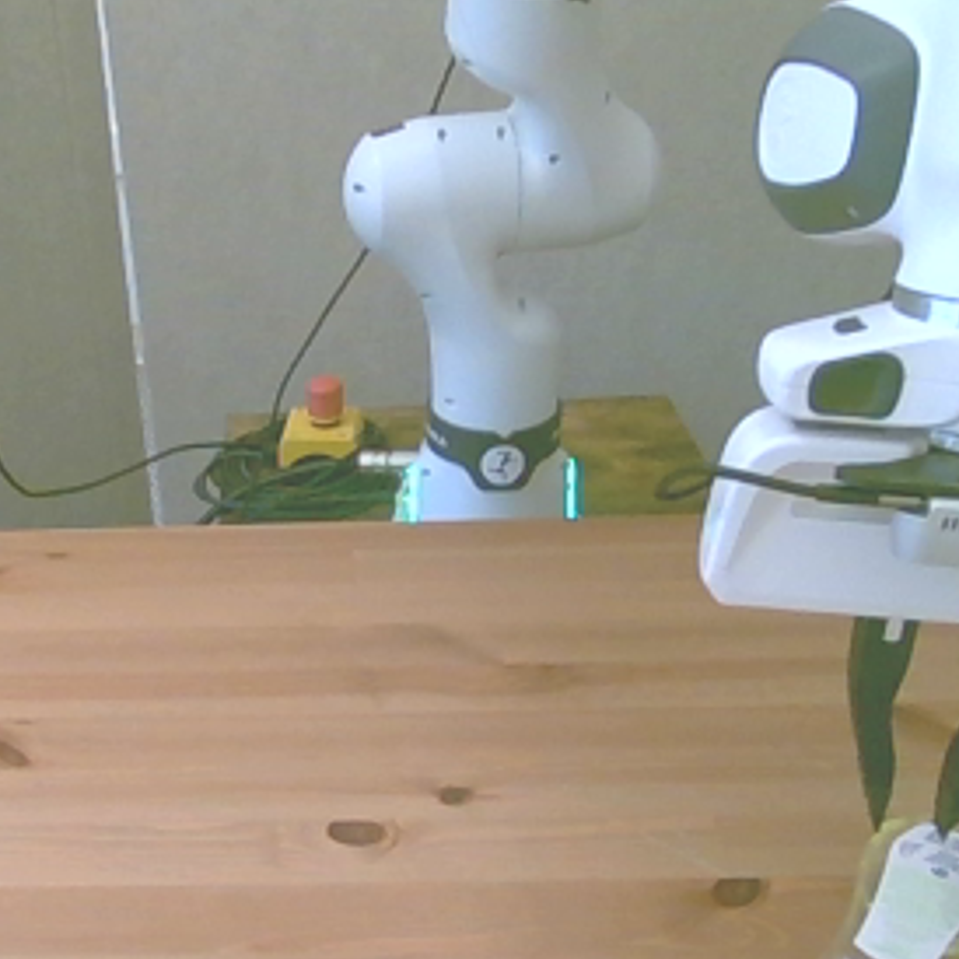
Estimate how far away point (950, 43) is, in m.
0.47
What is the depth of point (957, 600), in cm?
52.9
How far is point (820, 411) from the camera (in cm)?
50.0
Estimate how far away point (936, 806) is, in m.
0.58
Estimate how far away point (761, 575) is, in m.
0.54
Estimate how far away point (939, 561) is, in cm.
52.5
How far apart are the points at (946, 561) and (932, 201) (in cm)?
13.2
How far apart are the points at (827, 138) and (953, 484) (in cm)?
13.7
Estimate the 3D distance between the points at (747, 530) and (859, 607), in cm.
6.0
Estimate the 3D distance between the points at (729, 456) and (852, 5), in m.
0.18
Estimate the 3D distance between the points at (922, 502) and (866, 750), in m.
0.11
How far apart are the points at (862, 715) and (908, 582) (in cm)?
6.8
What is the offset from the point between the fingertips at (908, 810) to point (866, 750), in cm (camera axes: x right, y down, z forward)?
-2.4, -2.6, -1.5
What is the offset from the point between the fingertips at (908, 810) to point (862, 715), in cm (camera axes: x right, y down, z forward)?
-2.4, -4.1, -1.2
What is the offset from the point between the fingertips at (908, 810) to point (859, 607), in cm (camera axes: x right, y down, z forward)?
-3.4, -8.5, -3.3
